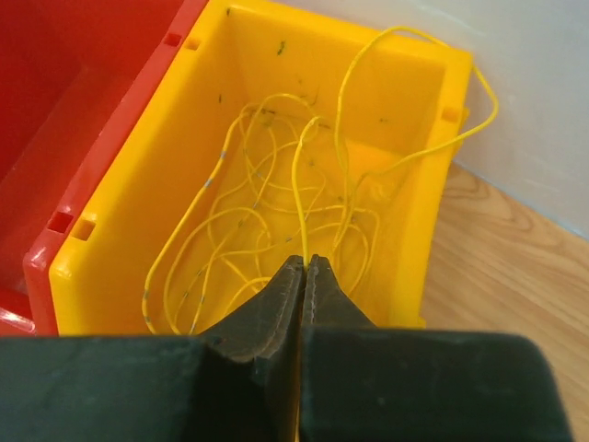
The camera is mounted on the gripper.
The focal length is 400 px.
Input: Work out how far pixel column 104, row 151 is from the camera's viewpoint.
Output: Close to 15.2 cm.
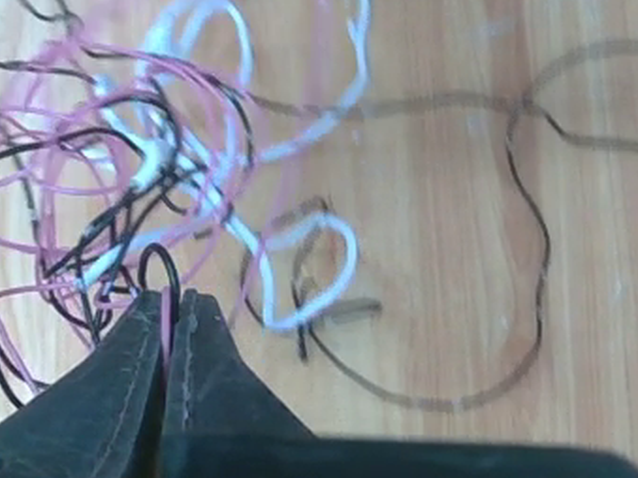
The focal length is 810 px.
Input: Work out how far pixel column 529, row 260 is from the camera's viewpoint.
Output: Close to 29.5 cm.
